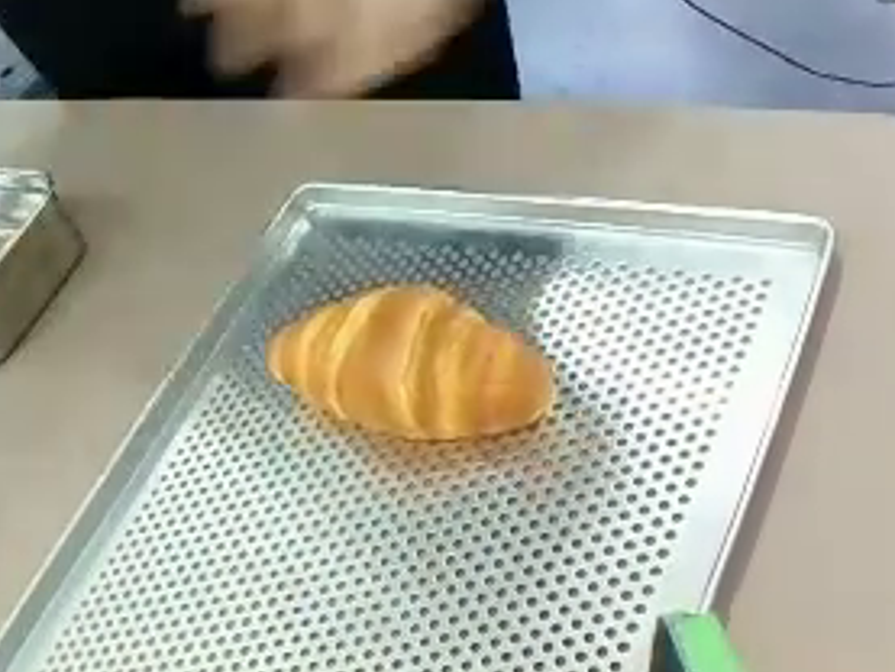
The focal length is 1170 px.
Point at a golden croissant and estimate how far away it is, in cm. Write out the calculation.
Pixel: (399, 360)
Opposite edges: (411, 285), (411, 437)
Span in the image = 437 − 285 = 152 px
Actual span ≈ 6.6 cm
Depth = focal length × actual span ÷ span in the image = 1170 × 6.6 ÷ 152 = 50.8 cm
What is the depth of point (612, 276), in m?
0.526
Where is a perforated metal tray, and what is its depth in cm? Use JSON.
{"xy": [321, 667], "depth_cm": 45.7}
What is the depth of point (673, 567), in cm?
41.6
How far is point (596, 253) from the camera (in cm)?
54.2
